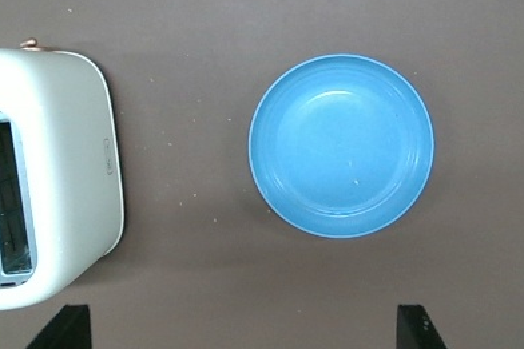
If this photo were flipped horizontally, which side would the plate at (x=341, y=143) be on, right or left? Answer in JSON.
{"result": "left"}
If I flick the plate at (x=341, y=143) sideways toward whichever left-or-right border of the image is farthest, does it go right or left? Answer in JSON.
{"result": "left"}
